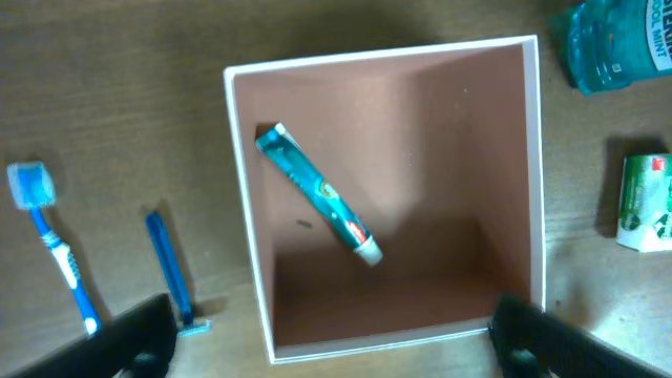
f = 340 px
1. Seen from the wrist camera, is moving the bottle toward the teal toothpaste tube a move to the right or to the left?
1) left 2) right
1
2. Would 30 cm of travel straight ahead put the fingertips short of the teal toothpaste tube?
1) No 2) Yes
1
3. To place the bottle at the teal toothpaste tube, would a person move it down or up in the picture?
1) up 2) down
2
